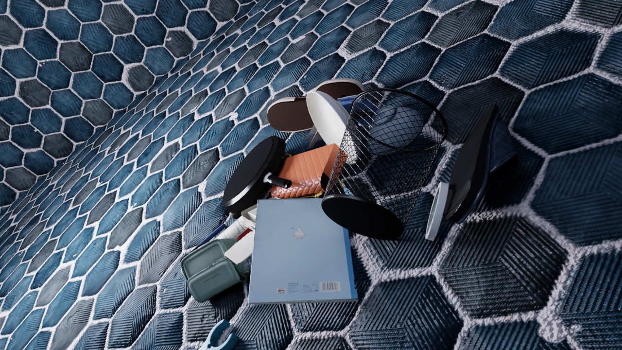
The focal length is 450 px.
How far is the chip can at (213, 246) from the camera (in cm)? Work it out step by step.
Edge pixels: (183, 275), (252, 227)
Physical size across the view ~ 19.4 cm
Apparent size = sqrt((252 - 183)**2 + (275 - 227)**2) = 84 px
Distance from the camera = focal length * physical size / apparent size = 450 * 19.4 / 84 = 103.9 cm
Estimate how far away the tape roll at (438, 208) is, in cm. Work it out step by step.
Edge pixels: (444, 182), (429, 240)
Physical size across the view ~ 9.4 cm
Apparent size = sqrt((444 - 429)**2 + (240 - 182)**2) = 60 px
Distance from the camera = focal length * physical size / apparent size = 450 * 9.4 / 60 = 70.5 cm
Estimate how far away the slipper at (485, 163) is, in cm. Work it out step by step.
Edge pixels: (508, 130), (444, 218)
Physical size across the view ~ 17.4 cm
Apparent size = sqrt((508 - 444)**2 + (218 - 130)**2) = 109 px
Distance from the camera = focal length * physical size / apparent size = 450 * 17.4 / 109 = 71.8 cm
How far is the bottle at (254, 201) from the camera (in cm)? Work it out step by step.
Edge pixels: (230, 215), (270, 191)
Physical size across the view ~ 11.4 cm
Apparent size = sqrt((270 - 230)**2 + (215 - 191)**2) = 47 px
Distance from the camera = focal length * physical size / apparent size = 450 * 11.4 / 47 = 109.1 cm
